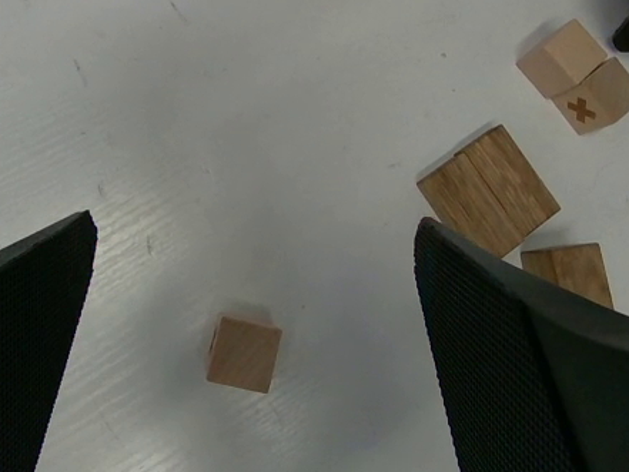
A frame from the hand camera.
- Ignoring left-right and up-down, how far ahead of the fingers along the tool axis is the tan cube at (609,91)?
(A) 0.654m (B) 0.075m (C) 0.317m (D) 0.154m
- D
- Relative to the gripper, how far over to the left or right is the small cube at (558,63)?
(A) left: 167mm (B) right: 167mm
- B
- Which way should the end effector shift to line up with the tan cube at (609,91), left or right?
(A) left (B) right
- B
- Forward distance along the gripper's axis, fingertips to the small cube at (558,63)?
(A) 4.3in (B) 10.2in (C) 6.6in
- C
